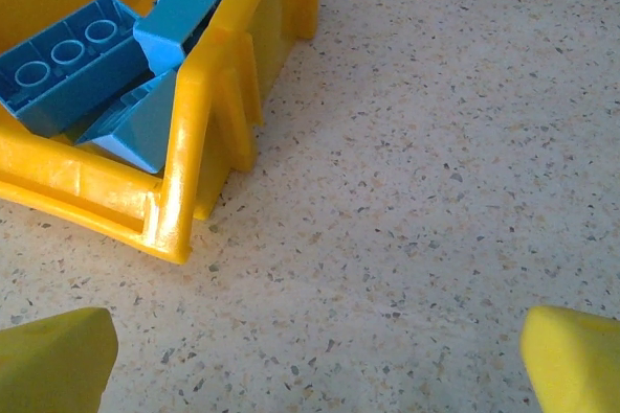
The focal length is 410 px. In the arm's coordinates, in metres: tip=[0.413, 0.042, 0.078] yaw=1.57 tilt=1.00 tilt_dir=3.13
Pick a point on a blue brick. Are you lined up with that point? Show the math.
Blue brick: pixel (170, 30)
Where the gripper would land if lowered straight down: (313, 364)
Offset right in the image ≈ -0.049 m
Offset up in the image ≈ 0.098 m
Image right, in the arm's axes = (cos(yaw), sin(yaw)) = (cos(1.57), sin(1.57)) = (0.001, 1.000)
Image up, in the arm's axes = (-sin(yaw), cos(yaw)) = (-1.000, 0.001)
Move = offset right · image right + offset up · image up = -0.049 · (0.001, 1.000) + 0.098 · (-1.000, 0.001) = (-0.098, -0.049) m
Target = tip + move = (0.413, 0.042) + (-0.098, -0.049) = (0.315, -0.007) m
Length of the move = √((-0.098)² + (-0.049)²) = 0.110 m
Lined up (within 0.02 m)? 0.110 ≥ 0.02, so no
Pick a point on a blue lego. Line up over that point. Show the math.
Blue lego: pixel (63, 72)
Where the gripper would land if lowered straight down: (313, 364)
Offset right in the image ≈ -0.102 m
Offset up in the image ≈ 0.105 m
Image right, in the arm's axes = (cos(yaw), sin(yaw)) = (cos(1.57), sin(1.57)) = (0.001, 1.000)
Image up, in the arm's axes = (-sin(yaw), cos(yaw)) = (-1.000, 0.001)
Move = offset right · image right + offset up · image up = -0.102 · (0.001, 1.000) + 0.105 · (-1.000, 0.001) = (-0.105, -0.102) m
Target = tip + move = (0.413, 0.042) + (-0.105, -0.102) = (0.308, -0.060) m
Length of the move = √((-0.105)² + (-0.102)²) = 0.146 m
Already lined up (within 0.02 m)? 0.146 ≥ 0.02, so no
